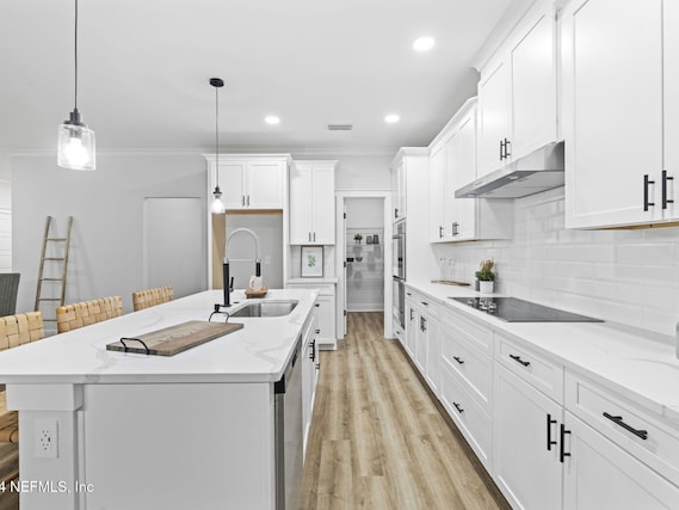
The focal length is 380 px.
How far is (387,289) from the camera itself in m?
5.34

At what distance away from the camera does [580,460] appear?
1.22 metres

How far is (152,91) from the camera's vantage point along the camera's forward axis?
11.3 ft

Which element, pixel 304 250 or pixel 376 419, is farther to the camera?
pixel 304 250

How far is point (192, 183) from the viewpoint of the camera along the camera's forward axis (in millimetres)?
5317

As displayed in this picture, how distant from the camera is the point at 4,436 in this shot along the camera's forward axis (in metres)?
1.56

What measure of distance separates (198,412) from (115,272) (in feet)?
16.4

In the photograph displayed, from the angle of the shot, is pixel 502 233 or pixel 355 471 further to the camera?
pixel 502 233

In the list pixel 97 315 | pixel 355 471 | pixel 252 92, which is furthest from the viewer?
pixel 252 92

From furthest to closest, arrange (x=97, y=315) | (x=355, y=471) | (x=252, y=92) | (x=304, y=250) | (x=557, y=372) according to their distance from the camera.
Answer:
(x=304, y=250)
(x=252, y=92)
(x=97, y=315)
(x=355, y=471)
(x=557, y=372)

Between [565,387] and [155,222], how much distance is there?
5265mm

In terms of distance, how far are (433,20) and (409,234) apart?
2.42 metres

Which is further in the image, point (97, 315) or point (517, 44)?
point (97, 315)

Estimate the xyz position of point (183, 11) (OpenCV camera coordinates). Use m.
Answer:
(-0.95, -1.47, 2.29)

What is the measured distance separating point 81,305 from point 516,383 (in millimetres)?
2605

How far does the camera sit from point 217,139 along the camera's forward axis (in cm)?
486

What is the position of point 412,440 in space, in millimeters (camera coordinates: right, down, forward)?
(480, 1219, 2469)

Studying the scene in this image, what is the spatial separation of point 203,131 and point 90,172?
6.58ft

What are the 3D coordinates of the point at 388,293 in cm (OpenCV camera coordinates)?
(69, 54, 532)

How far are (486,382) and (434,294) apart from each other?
116 cm

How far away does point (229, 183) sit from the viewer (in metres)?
4.77

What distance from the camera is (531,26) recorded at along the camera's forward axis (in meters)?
2.00

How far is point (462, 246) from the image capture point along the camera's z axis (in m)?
4.09
